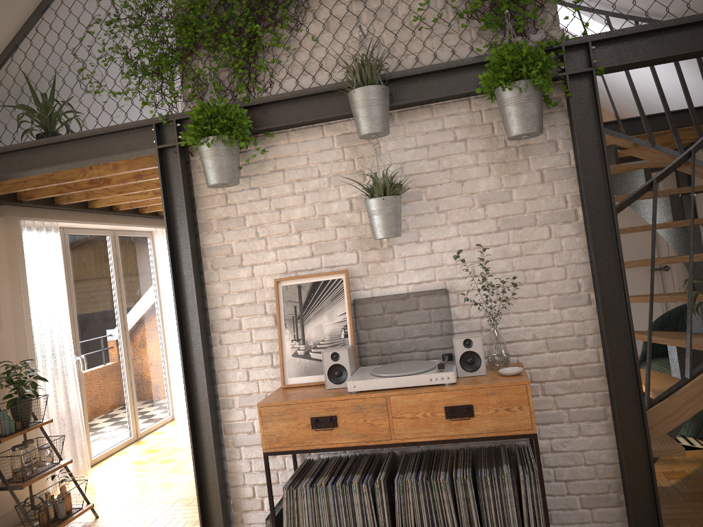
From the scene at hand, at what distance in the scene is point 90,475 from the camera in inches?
205

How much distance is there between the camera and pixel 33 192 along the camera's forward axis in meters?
4.70

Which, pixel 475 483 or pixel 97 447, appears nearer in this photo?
pixel 475 483

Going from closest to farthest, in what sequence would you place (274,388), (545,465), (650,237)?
1. (545,465)
2. (274,388)
3. (650,237)

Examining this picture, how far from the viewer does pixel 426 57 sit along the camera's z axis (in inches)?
126

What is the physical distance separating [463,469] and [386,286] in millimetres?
974

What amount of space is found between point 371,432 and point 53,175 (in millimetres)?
2920

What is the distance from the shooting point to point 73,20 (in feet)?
12.9

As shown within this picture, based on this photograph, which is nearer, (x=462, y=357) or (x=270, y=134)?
(x=462, y=357)

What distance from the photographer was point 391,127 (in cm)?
325

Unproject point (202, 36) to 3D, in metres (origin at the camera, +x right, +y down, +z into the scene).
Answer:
(-0.84, -1.14, 3.44)

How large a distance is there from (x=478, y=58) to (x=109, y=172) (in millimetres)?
2561

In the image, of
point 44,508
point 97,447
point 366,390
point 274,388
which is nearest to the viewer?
point 366,390

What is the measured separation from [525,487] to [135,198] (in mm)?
4182

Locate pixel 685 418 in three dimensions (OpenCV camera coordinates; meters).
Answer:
(1.67, 0.91, 3.05)

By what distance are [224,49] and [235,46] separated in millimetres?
59

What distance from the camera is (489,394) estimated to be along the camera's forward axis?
2.68m

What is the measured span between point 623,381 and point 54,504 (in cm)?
371

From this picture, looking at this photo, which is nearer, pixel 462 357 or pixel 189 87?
pixel 462 357

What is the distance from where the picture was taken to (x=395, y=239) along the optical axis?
10.6 ft

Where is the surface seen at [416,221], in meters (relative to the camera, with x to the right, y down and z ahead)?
(0.34, -0.09, 3.22)

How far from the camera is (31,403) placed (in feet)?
14.2

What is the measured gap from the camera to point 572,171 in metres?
3.07
